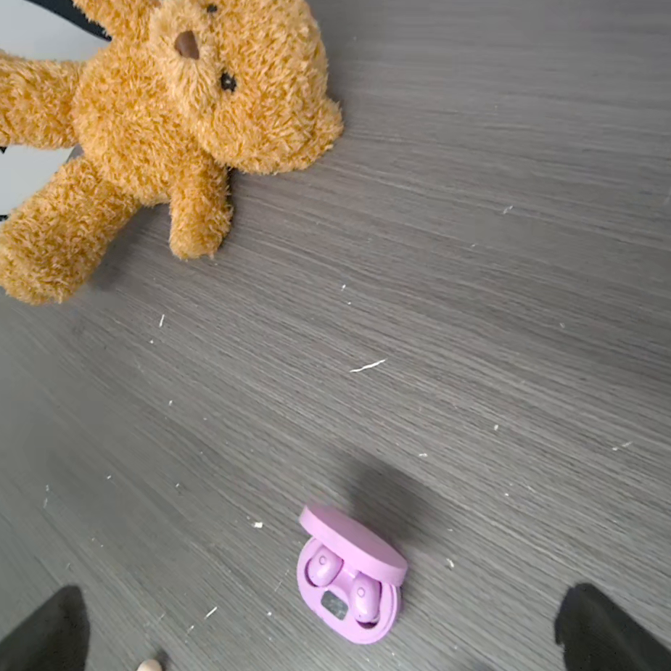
How far is it from the lilac case at (366, 556) over to the brown teddy bear at (202, 94)?
About 28.6 cm apart.
Depth estimate for the lilac case, please.
The lilac case sits about 23.4 cm away.
need width of the lilac case
Looks like 5.7 cm.
